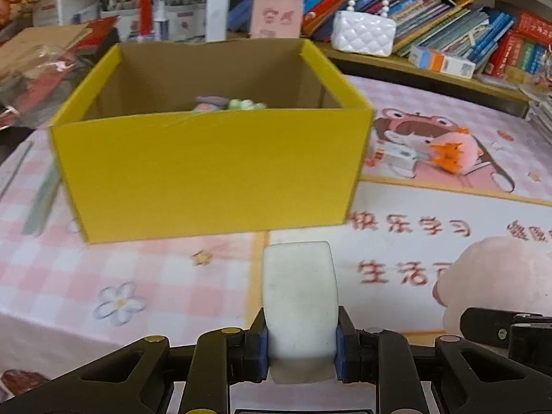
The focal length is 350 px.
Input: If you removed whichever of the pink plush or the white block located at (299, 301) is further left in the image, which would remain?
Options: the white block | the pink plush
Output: the pink plush
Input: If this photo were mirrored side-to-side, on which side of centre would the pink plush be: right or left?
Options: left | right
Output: left
